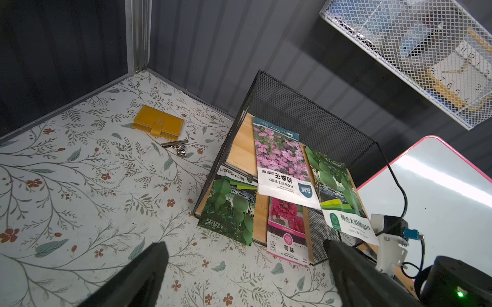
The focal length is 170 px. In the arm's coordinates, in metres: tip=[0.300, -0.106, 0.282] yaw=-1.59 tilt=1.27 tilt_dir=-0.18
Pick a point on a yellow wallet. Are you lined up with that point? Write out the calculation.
Yellow wallet: at (152, 120)
Going straight down, the gripper lands at: (167, 302)
Gap right in the picture ≈ -0.136 m
Gap up in the picture ≈ 0.324 m
Picture right, in the arm's axes = (cos(yaw), sin(yaw)) = (cos(-1.59), sin(-1.59)) = (-0.019, -1.000)
Picture up, in the arm's axes = (-sin(yaw), cos(yaw)) = (1.000, -0.019)
Move = gap right · picture right + gap up · picture up = -0.136 · (-0.019, -1.000) + 0.324 · (1.000, -0.019) = (0.327, 0.130) m
Goal = tip + move = (0.300, -0.106) + (0.327, 0.130) = (0.627, 0.024) m
Length of the move = √(0.327² + 0.130²) = 0.352 m
Lined up (within 0.02 m)? 0.352 ≥ 0.02, so no
